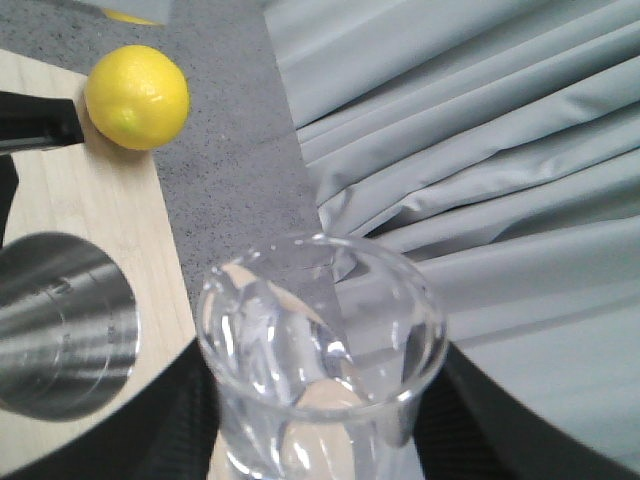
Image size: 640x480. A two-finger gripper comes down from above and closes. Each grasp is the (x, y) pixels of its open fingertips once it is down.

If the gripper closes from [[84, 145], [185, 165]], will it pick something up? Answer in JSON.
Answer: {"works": false, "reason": "slips"}

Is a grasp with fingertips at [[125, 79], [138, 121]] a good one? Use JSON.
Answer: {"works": false, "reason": "too_narrow"}

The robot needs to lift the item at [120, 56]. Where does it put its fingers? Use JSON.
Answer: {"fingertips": [[92, 38], [171, 158]]}

